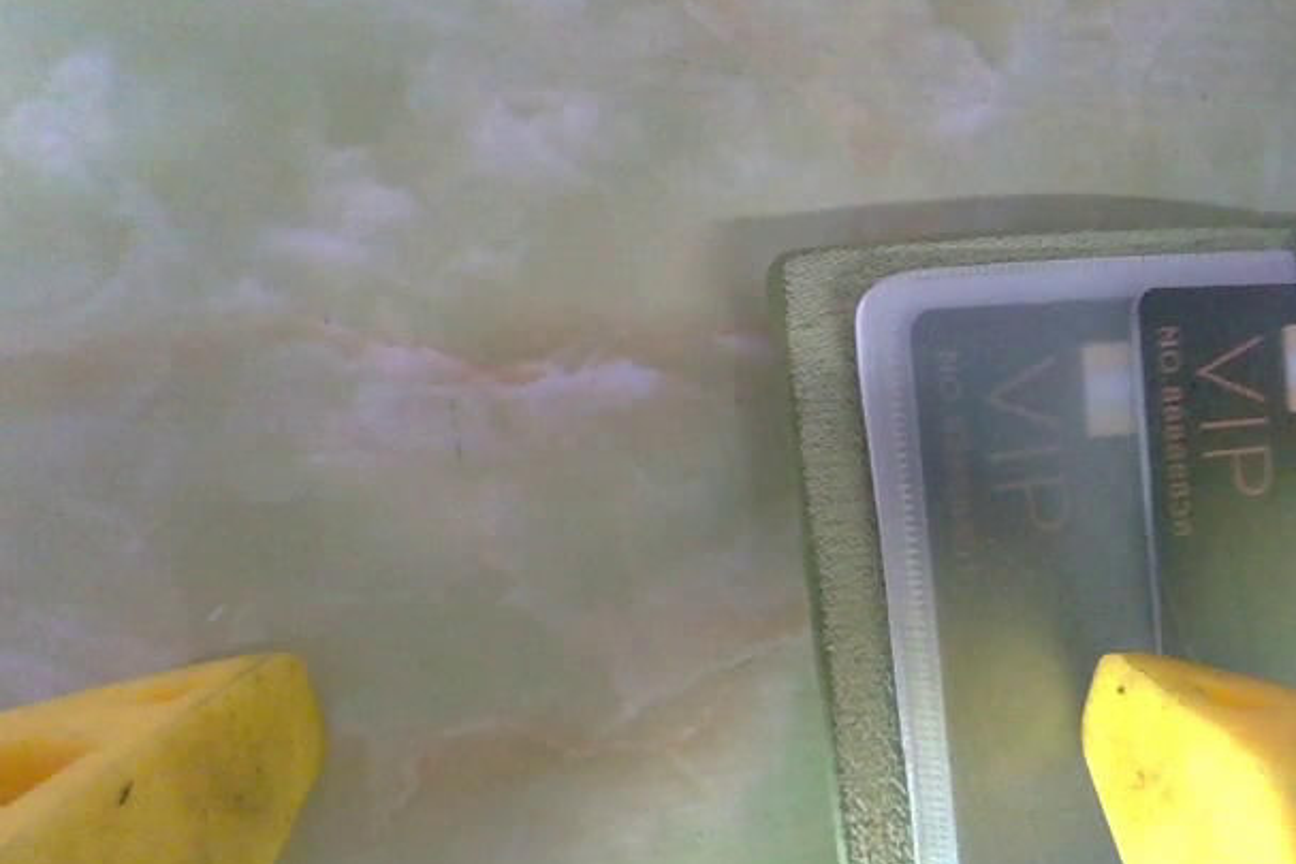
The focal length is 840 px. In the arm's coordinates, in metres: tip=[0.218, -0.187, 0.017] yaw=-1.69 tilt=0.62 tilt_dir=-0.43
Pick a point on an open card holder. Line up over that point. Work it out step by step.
Open card holder: pixel (818, 510)
Where the gripper would land: (680, 629)
Offset right in the picture ~ 0.013 m
Offset up in the picture ~ 0.016 m
Picture right, in the arm's axes = (cos(yaw), sin(yaw)) = (cos(-1.69), sin(-1.69)) = (-0.119, -0.993)
Picture up, in the arm's axes = (-sin(yaw), cos(yaw)) = (0.993, -0.119)
Move = offset right * picture right + offset up * picture up = 0.013 * (-0.119, -0.993) + 0.016 * (0.993, -0.119) = (0.014, -0.015) m
New position = tip + move = (0.218, -0.187) + (0.014, -0.015) = (0.232, -0.202) m
Distance to move = sqrt(0.014**2 + (-0.015)**2) = 0.021 m
Lined up before moving (within 0.02 m)? 0.021 >= 0.02, so no
